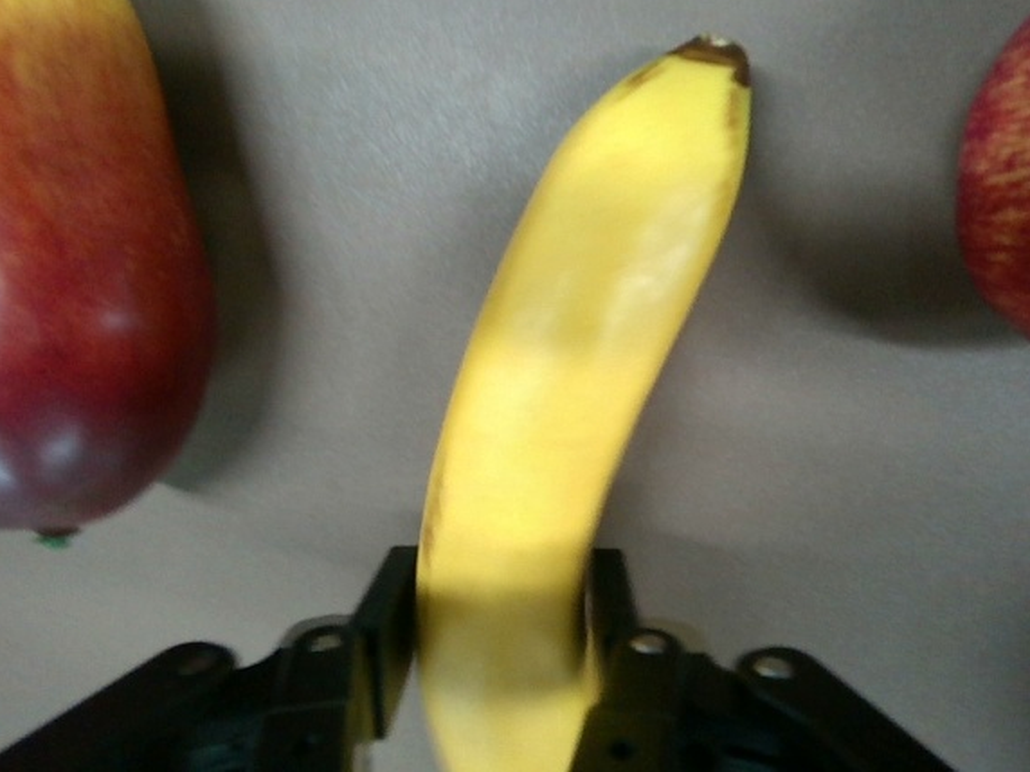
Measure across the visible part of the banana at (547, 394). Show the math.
Real size: about 3.4 cm
Opposite edges: (459, 370), (634, 419)
Size in pixels = sqrt((634 - 459)^2 + (419 - 370)^2) = 182 px
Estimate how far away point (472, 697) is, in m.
0.134
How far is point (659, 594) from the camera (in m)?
0.169
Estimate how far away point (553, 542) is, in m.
0.129
